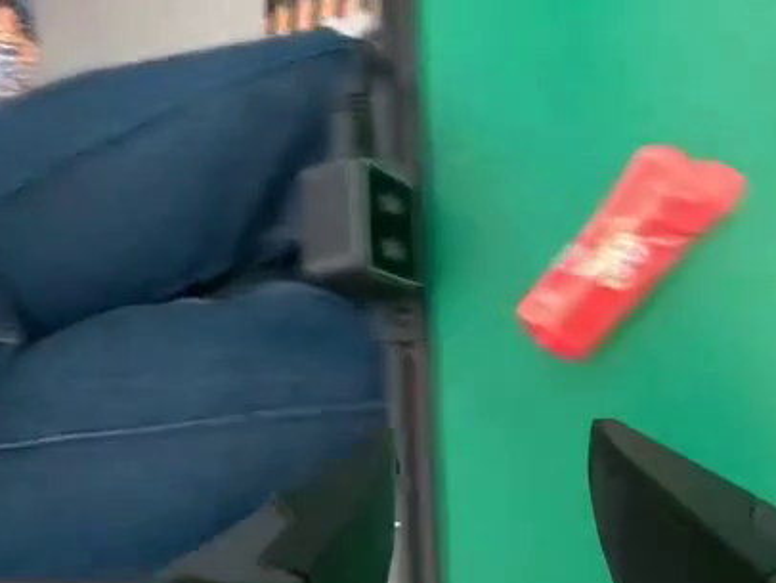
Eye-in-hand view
how wide the candy is? [mm]
33 millimeters
how big is the candy lengthwise
[mm]
84 millimeters
